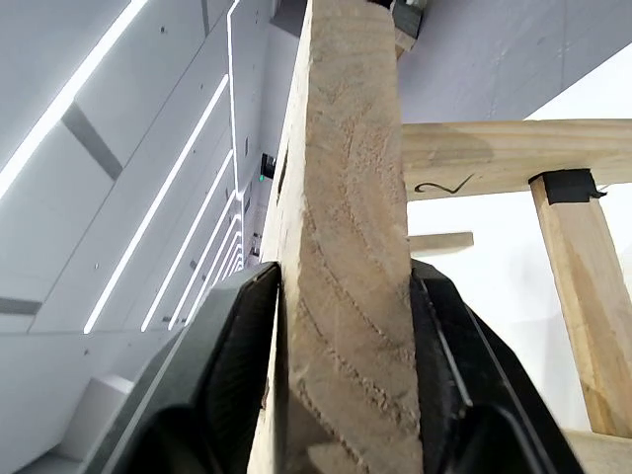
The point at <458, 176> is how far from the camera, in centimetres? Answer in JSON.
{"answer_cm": 13.8}
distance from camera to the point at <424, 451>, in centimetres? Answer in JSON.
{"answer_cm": 6.5}
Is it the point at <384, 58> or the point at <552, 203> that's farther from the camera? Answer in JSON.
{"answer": "point at <552, 203>"}
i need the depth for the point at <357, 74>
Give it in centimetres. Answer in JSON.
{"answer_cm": 10.6}
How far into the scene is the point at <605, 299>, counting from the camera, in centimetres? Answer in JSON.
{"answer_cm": 13.1}
